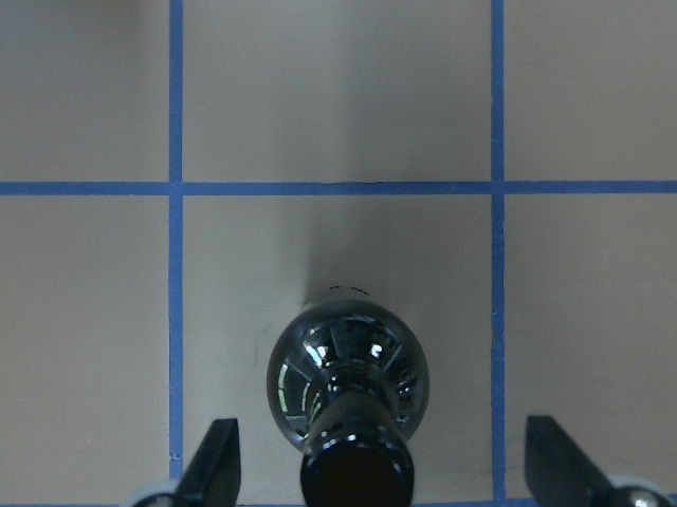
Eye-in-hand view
Say the depth of the spot at (x=373, y=112). 36.5 cm.
How far does the spot at (x=255, y=389) lie from the point of view of this shot? Estimated at 36.3 cm.
How far does the camera sit from the spot at (x=462, y=221)? About 36.7 cm.
Checking: how far is the spot at (x=350, y=242) from my camera right now? About 36.5 cm.
quick q: the spot at (x=656, y=104) under 20 cm from the cam? (yes/no) No.
